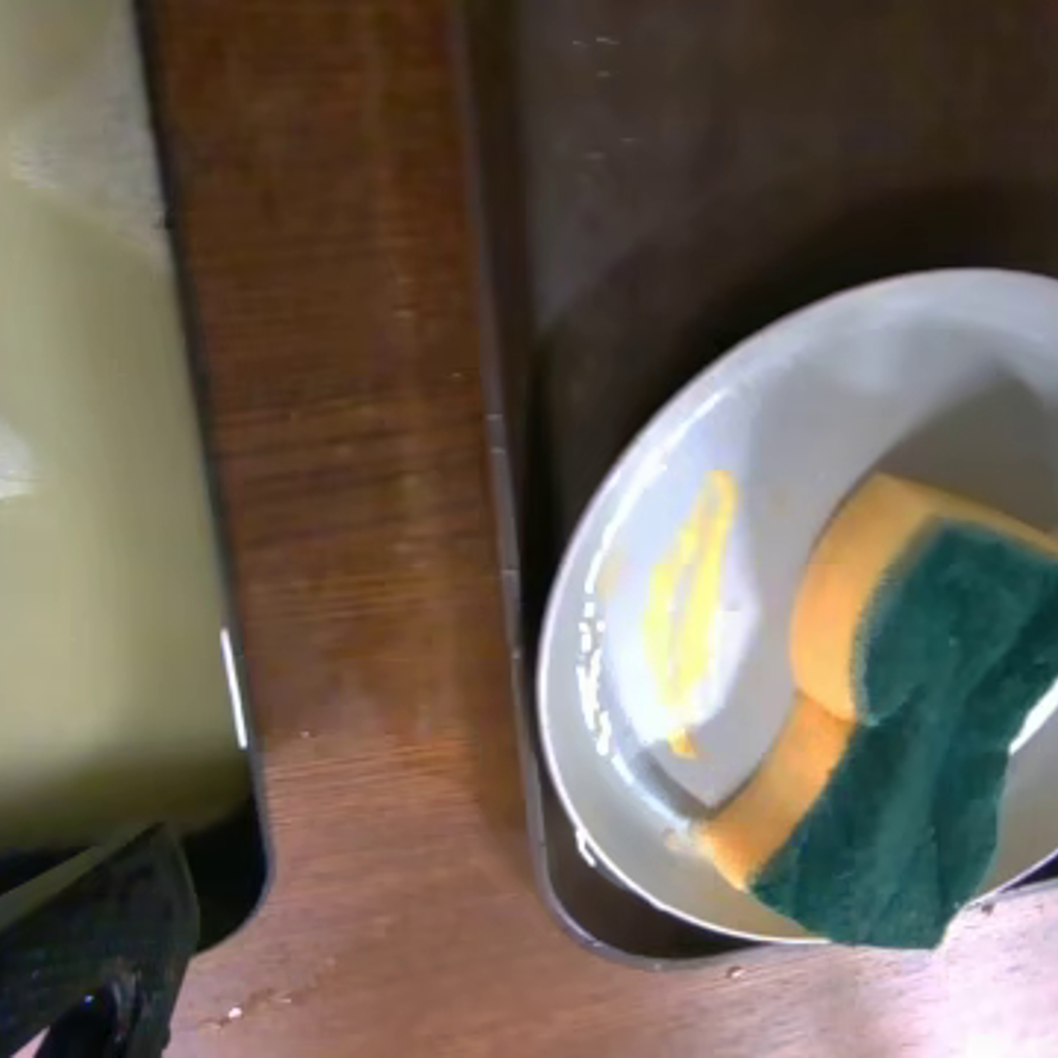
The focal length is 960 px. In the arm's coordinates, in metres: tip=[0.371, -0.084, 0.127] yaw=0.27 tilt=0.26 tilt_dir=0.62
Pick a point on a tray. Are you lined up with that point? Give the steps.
Tray: at (747, 151)
Where the gripper would land: (525, 470)
Error right in the picture ≈ 0.051 m
Error up in the picture ≈ 0.068 m
Picture right, in the arm's axes = (cos(yaw), sin(yaw)) = (cos(0.27), sin(0.27)) = (0.964, 0.267)
Picture up, in the arm's axes = (-sin(yaw), cos(yaw)) = (-0.267, 0.964)
Move = error right · picture right + error up · picture up = 0.051 · (0.964, 0.267) + 0.068 · (-0.267, 0.964) = (0.031, 0.079) m
New position = tip + move = (0.371, -0.084) + (0.031, 0.079) = (0.402, -0.005) m
Length of the move = √(0.031² + 0.079²) = 0.085 m
Lined up (within 0.02 m)? 0.085 ≥ 0.02, so no
